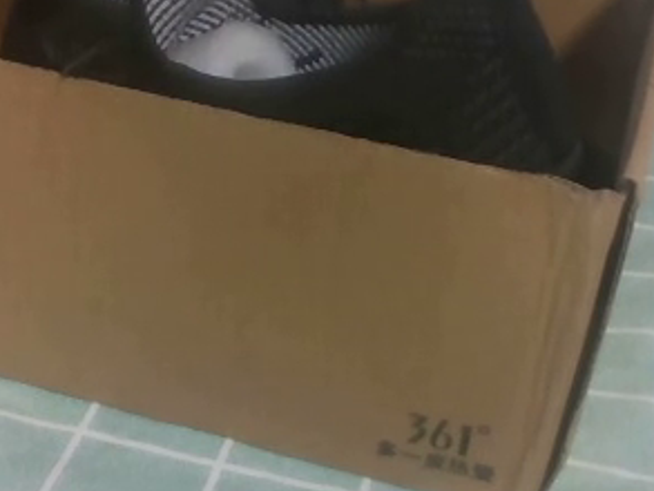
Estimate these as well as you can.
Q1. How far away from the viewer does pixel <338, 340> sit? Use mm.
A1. It's about 398mm away.

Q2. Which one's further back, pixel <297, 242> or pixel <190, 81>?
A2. My answer is pixel <190, 81>.

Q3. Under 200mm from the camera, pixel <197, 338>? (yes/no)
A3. no

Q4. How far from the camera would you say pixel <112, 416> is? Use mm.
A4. 432mm from the camera.

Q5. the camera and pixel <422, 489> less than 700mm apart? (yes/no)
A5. yes

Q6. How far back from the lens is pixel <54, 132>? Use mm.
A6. 392mm, roughly.

